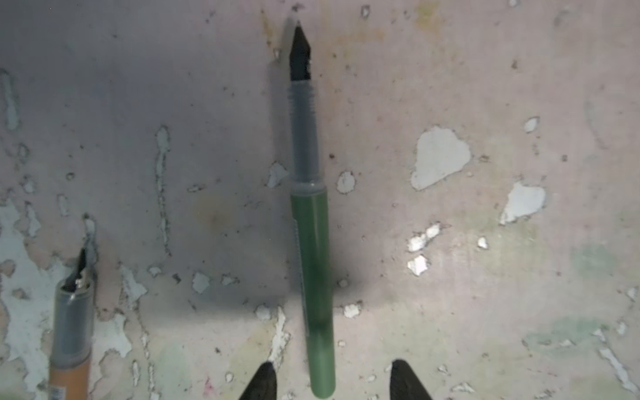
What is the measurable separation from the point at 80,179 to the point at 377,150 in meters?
0.10

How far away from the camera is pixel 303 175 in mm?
96

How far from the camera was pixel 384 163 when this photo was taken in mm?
99

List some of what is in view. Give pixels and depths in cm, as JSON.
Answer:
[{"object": "green pen", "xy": [308, 235], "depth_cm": 10.0}, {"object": "tan pen", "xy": [68, 349], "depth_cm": 10.8}]

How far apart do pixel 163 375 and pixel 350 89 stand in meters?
0.13

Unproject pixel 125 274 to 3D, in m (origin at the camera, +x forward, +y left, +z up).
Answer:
(0.110, 0.070, -0.025)

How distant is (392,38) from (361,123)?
0.082 ft

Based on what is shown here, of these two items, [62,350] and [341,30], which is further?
[62,350]

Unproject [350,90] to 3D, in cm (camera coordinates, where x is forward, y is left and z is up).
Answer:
(9.2, -1.0, 3.2)

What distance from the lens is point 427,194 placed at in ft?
0.33

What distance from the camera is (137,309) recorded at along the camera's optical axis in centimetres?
11.5

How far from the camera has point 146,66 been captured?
0.09 m

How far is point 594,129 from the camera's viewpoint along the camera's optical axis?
9.5cm

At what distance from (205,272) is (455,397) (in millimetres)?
118

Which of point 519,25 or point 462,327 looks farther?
point 462,327

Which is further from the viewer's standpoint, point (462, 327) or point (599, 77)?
point (462, 327)

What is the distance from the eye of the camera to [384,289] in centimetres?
11.2

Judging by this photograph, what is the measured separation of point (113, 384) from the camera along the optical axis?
12.5 centimetres
